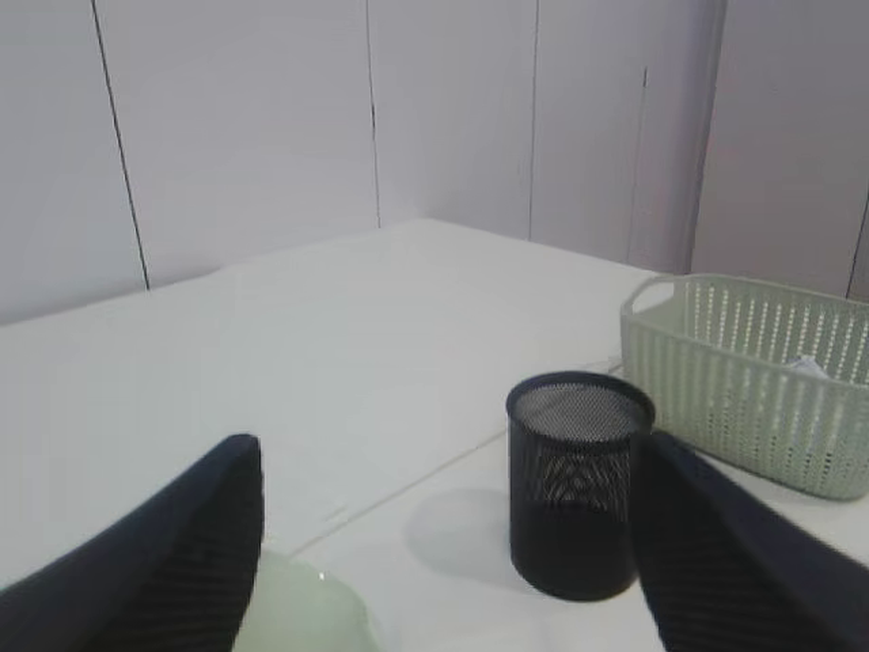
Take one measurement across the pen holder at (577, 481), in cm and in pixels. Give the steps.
Real size ≈ 13.0 cm
Edges: (580, 372), (580, 602)
Apparent size = 602 - 372 = 230 px
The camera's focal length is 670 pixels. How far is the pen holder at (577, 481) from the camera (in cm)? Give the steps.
Distance from the camera = focal length × real size / apparent size = 670 × 13.0 / 230 = 37.9 cm
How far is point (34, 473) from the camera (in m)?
0.512
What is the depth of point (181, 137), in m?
0.875
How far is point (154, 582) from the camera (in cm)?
7.8
